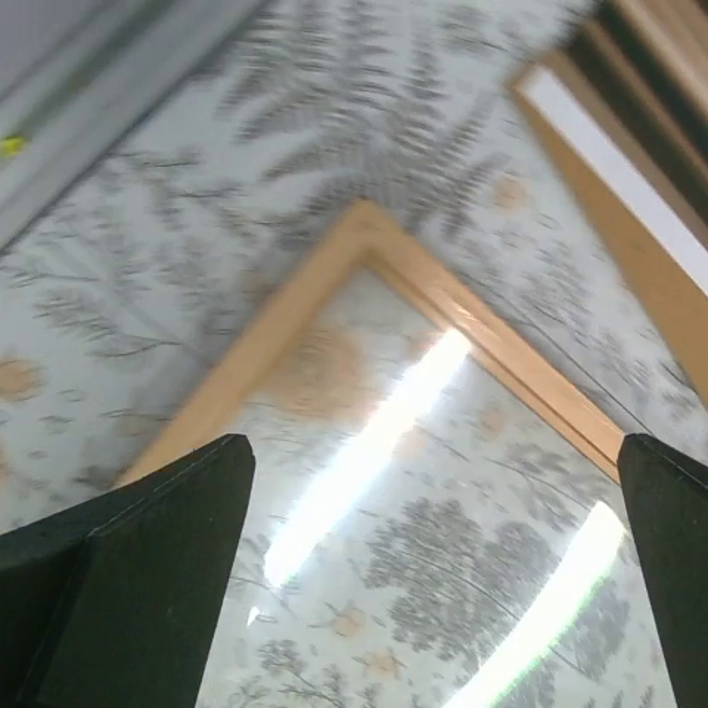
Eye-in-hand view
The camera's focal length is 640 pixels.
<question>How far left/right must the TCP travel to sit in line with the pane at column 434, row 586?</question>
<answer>left 0.5 cm</answer>
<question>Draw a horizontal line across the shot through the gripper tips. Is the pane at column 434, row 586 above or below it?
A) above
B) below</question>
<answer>B) below</answer>
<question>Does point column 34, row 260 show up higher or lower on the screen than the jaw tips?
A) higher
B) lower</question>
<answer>A) higher</answer>
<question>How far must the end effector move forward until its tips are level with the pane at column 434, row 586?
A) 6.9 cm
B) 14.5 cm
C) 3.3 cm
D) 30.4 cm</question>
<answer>C) 3.3 cm</answer>
